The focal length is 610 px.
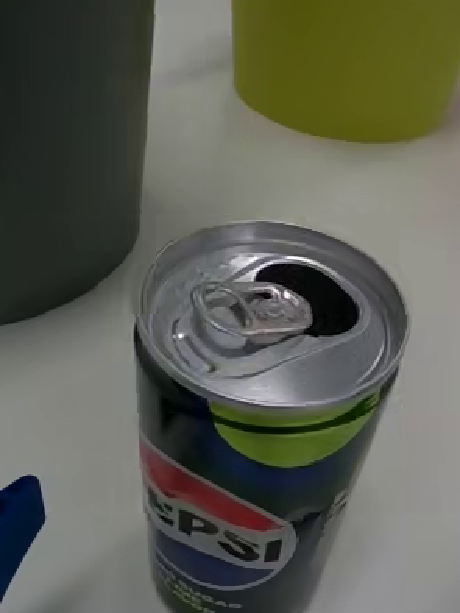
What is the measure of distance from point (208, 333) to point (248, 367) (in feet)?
0.035

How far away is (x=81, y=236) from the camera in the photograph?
25.0 cm

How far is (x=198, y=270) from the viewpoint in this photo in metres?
0.124

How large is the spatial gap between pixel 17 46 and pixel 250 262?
11.3cm

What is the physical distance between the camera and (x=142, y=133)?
26.4 centimetres

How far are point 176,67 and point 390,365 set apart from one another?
41.0 centimetres

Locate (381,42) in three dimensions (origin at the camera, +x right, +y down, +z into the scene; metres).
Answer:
(0.087, -0.152, 0.348)

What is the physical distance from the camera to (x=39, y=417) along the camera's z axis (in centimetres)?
22.1

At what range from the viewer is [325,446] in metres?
0.107

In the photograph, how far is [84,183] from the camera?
0.235 metres

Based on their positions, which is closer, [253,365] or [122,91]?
[253,365]

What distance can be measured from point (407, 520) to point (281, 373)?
0.120 meters

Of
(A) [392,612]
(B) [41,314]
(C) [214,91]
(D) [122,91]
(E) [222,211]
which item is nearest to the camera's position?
(A) [392,612]

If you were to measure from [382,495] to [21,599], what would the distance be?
11.6cm

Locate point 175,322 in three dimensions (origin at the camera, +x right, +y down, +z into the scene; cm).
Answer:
(-1.0, 0.3, 11.3)

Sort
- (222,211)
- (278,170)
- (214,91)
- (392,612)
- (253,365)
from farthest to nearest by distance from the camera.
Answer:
(214,91), (278,170), (222,211), (392,612), (253,365)

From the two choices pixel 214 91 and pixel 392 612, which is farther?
pixel 214 91

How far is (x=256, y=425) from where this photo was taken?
0.335ft

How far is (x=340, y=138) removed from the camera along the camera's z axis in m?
0.392

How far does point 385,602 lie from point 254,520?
8.3cm

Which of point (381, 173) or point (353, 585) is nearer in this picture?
point (353, 585)

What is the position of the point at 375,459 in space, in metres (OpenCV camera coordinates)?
(0.052, 0.055, 0.214)

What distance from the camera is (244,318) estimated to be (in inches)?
4.51
